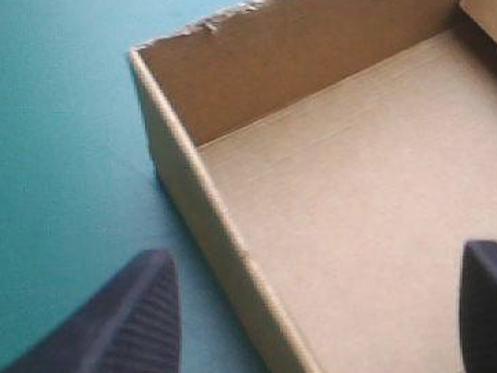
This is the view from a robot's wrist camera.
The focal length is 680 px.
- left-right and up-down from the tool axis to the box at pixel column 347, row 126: 2.1 centimetres right, then 7.6 centimetres down.
